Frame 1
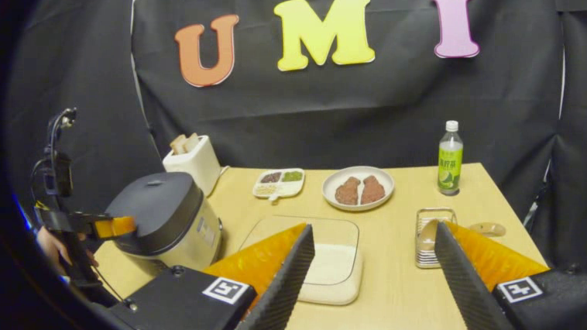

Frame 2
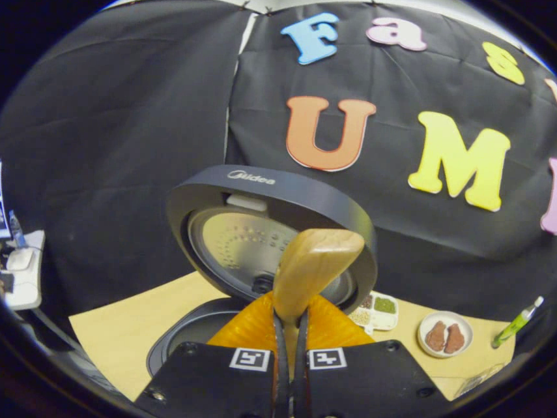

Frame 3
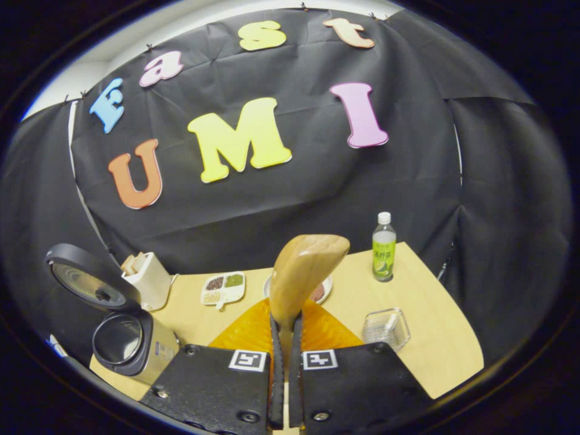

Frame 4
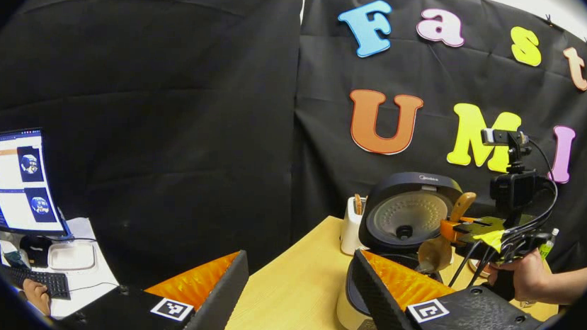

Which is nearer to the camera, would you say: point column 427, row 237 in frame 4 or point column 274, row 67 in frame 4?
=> Point column 427, row 237 in frame 4
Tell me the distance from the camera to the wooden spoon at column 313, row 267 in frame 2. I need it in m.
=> About 0.088 m
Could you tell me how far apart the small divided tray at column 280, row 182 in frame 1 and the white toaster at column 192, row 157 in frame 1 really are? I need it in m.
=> About 0.297 m
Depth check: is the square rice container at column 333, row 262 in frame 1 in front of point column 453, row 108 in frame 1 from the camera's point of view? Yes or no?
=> Yes
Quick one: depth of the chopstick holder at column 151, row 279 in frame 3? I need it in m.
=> About 0.521 m
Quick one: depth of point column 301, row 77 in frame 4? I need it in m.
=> About 1.014 m
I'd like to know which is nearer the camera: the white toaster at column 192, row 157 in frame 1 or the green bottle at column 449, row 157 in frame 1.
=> The green bottle
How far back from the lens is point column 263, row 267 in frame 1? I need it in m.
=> About 0.105 m
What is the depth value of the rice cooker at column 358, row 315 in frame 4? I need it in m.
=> About 0.317 m
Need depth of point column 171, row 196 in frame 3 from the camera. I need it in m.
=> About 0.699 m
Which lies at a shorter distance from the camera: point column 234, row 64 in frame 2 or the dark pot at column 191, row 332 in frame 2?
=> The dark pot at column 191, row 332 in frame 2
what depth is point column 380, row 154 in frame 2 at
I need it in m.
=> About 0.615 m
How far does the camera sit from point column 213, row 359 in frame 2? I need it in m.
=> About 0.056 m
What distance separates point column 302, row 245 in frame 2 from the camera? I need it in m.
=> About 0.089 m
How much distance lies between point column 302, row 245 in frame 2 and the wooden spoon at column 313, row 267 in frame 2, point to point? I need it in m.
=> About 0.012 m
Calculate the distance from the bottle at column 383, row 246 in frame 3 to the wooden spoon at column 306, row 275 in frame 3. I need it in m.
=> About 0.433 m
